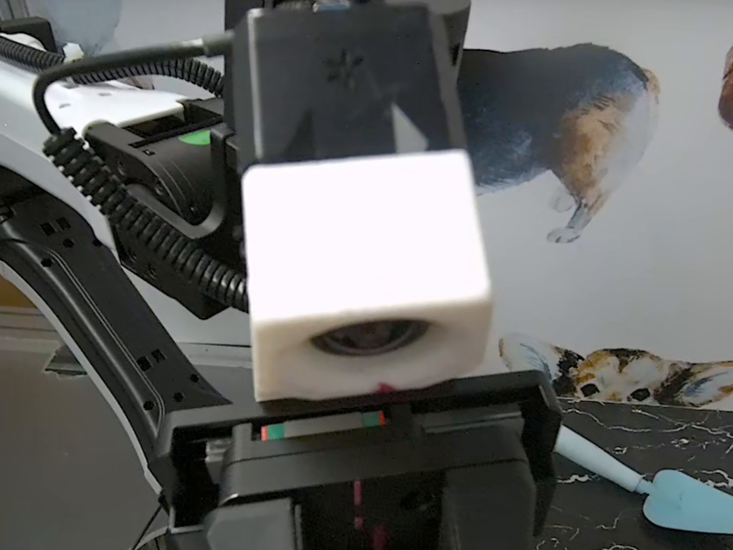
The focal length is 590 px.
Which of the surface at 345,283 or the surface at 669,383 is the shorter distance from the camera?
=> the surface at 345,283
Find the distance between the surface at 609,278 and the surface at 713,542.
=> 26.2 centimetres
Which of the surface at 125,179 and the surface at 665,431 is at the front, depth-wise?
=> the surface at 125,179
Find the distance between the surface at 609,278 and the camera.
=> 61.7 centimetres
Which one is more distant from the lens: the surface at 107,166 or the surface at 713,542?
=> the surface at 713,542
